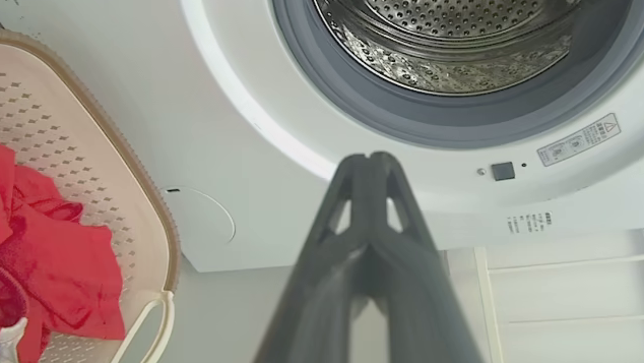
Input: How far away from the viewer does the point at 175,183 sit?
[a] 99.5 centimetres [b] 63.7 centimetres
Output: b
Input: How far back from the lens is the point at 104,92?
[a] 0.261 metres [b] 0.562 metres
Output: b
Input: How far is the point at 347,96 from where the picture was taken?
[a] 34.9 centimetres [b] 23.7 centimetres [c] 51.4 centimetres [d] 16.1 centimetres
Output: c
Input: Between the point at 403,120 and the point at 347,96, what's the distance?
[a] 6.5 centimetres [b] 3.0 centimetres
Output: a
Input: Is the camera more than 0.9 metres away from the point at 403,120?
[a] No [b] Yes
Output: a
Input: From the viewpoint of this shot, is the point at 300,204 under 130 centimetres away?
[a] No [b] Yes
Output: b
